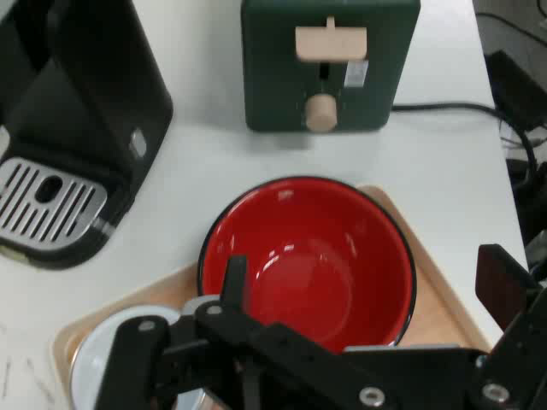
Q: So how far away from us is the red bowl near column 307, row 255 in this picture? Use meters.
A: 0.425
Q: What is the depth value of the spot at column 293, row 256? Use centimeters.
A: 42.5
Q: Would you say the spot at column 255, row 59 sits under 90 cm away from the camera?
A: Yes
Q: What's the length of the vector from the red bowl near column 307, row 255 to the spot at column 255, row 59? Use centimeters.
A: 16.2
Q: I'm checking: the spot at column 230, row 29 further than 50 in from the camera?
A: No
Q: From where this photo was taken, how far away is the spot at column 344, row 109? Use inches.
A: 18.0
